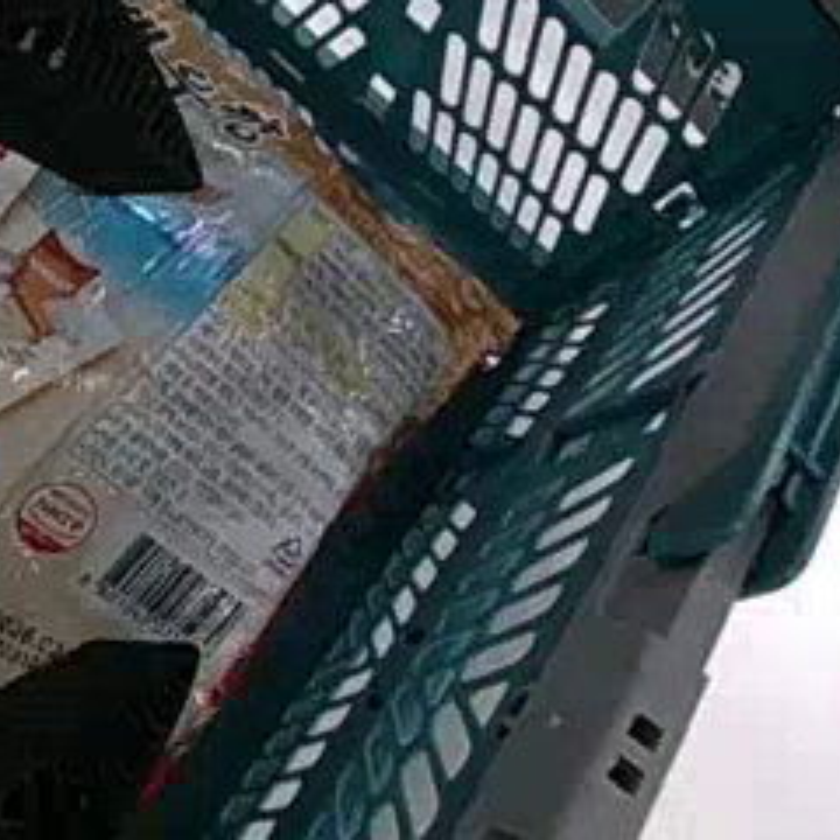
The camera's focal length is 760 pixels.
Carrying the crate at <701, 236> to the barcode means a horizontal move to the left in the frame.
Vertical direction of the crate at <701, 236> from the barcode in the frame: up
